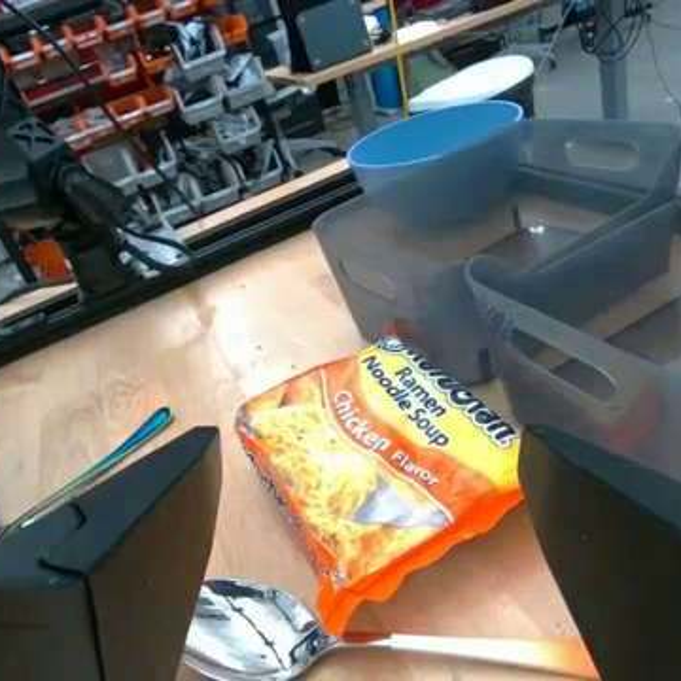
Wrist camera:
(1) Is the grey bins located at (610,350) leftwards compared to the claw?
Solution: No
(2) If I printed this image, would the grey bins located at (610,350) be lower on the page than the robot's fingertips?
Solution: No
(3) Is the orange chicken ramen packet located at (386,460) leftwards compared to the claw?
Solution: No
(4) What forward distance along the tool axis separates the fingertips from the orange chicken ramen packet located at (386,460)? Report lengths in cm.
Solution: 13.2
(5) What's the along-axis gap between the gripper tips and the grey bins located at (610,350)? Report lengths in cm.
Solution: 9.3
